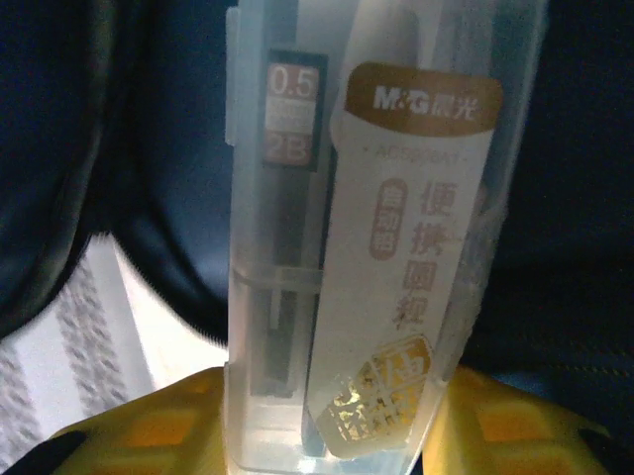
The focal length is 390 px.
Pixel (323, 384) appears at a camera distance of 2.8 inches.
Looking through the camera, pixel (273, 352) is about 2.8 inches away.
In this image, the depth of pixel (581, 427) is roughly 2.5 inches.
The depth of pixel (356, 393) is 2.8 inches.
